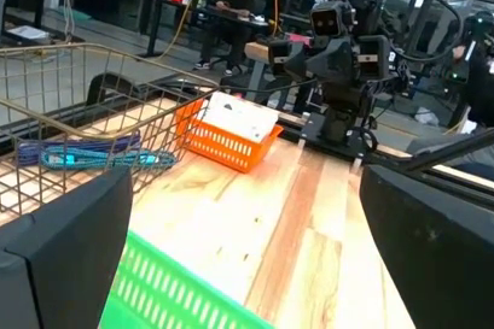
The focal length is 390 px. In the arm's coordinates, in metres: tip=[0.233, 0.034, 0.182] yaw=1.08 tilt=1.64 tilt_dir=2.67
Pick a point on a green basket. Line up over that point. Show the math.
Green basket: pixel (160, 298)
Spot straight below the gripper: below the picture
Gap right in the picture ≈ -0.010 m
Gap up in the picture ≈ 0.131 m
Picture right, in the arm's axes = (cos(yaw), sin(yaw)) = (cos(1.08), sin(1.08)) = (0.471, 0.882)
Picture up, in the arm's axes = (-sin(yaw), cos(yaw)) = (-0.882, 0.471)
Move = gap right × picture right + gap up × picture up = -0.010 × (0.471, 0.882) + 0.131 × (-0.882, 0.471) = (-0.120, 0.053) m
Goal = tip + move = (0.233, 0.034) + (-0.120, 0.053) = (0.113, 0.087) m
Distance to move = √((-0.120)² + 0.053²) = 0.131 m
Already lined up (within 0.02 m)? 0.131 ≥ 0.02, so no
